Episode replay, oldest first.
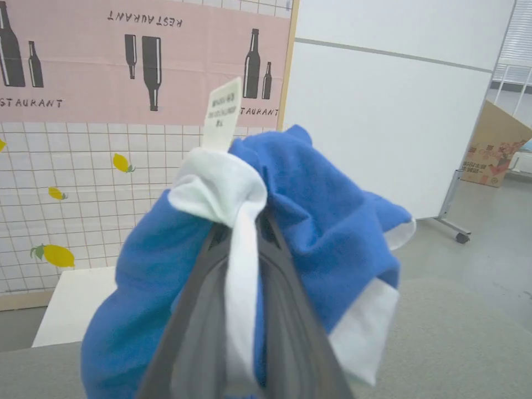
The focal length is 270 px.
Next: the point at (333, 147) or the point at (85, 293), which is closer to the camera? point at (85, 293)
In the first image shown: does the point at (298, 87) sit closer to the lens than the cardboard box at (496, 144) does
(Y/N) Y.
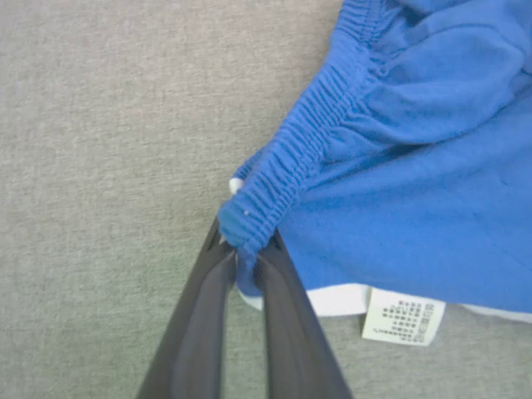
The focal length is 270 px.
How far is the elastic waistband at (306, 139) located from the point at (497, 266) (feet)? 0.3
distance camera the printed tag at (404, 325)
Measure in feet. 0.4
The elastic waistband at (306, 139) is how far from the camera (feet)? 0.4
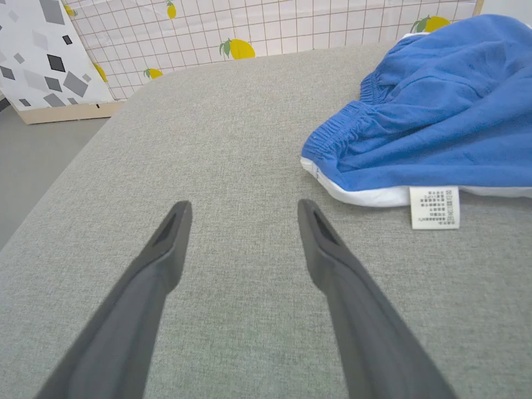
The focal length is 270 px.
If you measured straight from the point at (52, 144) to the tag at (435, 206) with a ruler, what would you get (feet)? 4.5
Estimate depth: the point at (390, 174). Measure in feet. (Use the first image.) 4.7
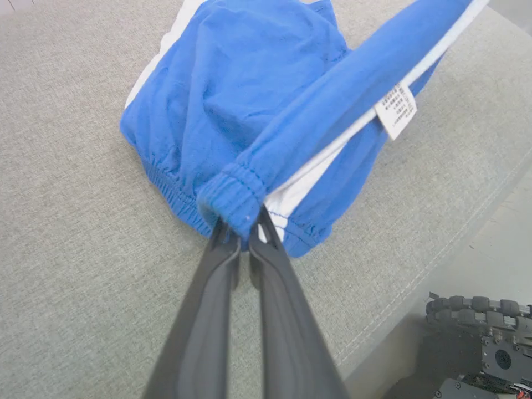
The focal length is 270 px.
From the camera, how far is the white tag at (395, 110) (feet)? 0.5
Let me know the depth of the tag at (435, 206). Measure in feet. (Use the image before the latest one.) 0.6
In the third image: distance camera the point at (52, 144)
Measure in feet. 3.4
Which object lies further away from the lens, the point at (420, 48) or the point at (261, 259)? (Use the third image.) point at (420, 48)
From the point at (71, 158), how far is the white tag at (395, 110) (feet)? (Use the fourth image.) 0.7
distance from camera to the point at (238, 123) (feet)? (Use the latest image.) 0.6
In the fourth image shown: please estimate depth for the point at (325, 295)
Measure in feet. 0.7
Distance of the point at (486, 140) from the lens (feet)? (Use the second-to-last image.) 0.7
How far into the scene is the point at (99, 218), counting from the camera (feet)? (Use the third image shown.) 0.7
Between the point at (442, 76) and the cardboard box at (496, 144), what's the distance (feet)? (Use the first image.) 6.8
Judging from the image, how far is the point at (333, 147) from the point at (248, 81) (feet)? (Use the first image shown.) 1.9
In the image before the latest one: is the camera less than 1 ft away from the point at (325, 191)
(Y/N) Y.
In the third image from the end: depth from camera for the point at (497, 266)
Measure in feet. 0.4
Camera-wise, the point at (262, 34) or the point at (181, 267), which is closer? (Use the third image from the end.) point at (181, 267)
